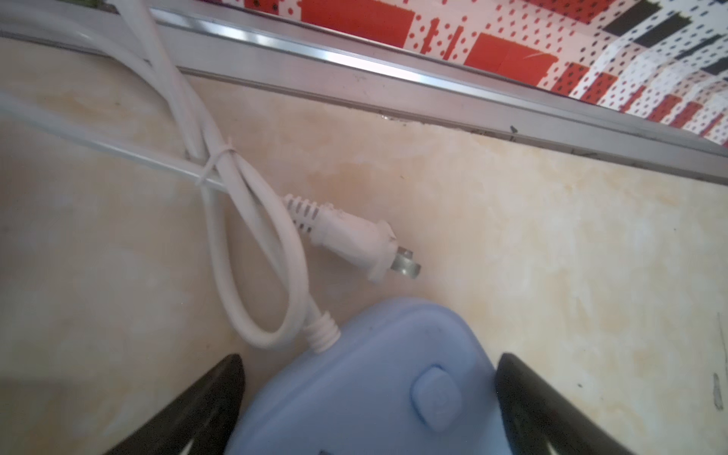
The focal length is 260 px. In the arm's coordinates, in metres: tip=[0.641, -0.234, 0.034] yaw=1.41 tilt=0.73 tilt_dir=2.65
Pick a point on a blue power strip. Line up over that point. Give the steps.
Blue power strip: at (366, 378)
Going straight down, the gripper lands at: (367, 372)
Offset right in the picture: about -0.005 m
Offset up in the picture: about 0.003 m
Picture right, in the arm's axes = (cos(yaw), sin(yaw)) = (cos(1.41), sin(1.41)) = (0.160, 0.987)
Picture up, in the arm's axes = (-sin(yaw), cos(yaw)) = (-0.987, 0.160)
Move = offset right * picture right + offset up * picture up = -0.005 * (0.160, 0.987) + 0.003 * (-0.987, 0.160) = (-0.004, -0.004) m
New position = tip + move = (0.641, -0.234) + (-0.004, -0.004) = (0.637, -0.238) m
Distance to move = sqrt((-0.004)^2 + (-0.004)^2) = 0.006 m
Lined up before moving (within 0.02 m)? 0.006 < 0.02, so yes
